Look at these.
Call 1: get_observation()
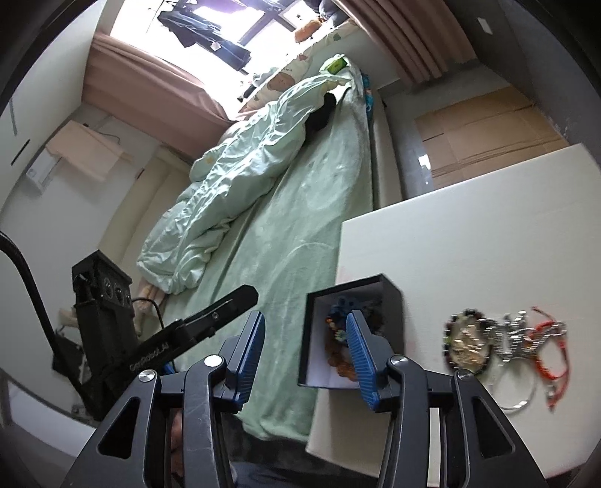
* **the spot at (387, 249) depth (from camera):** 0.300 meters.
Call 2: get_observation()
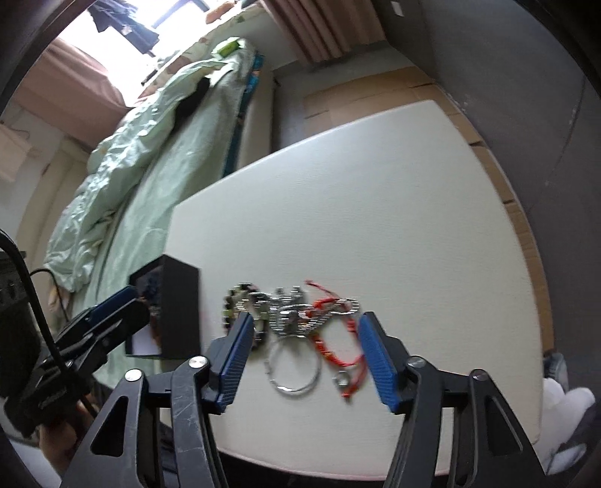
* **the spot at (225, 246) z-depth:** 0.268 meters.
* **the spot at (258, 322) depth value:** 0.211 meters.
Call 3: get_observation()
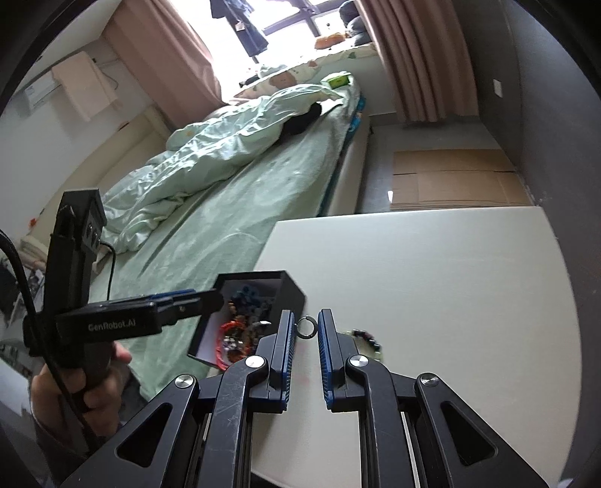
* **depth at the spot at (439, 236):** 0.249 meters.
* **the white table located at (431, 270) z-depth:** 0.230 meters.
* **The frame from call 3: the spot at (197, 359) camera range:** 0.214 meters.
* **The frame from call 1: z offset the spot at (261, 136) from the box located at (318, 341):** 0.790 meters.
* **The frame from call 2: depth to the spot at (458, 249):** 0.150 meters.
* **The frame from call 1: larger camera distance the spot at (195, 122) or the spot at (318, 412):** The spot at (195, 122).
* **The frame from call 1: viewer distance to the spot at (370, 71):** 1.150 meters.
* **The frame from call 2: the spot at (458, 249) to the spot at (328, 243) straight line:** 0.112 meters.
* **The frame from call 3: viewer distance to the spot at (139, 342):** 0.368 meters.
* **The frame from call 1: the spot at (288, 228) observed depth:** 0.511 meters.
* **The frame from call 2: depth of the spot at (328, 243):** 0.206 meters.
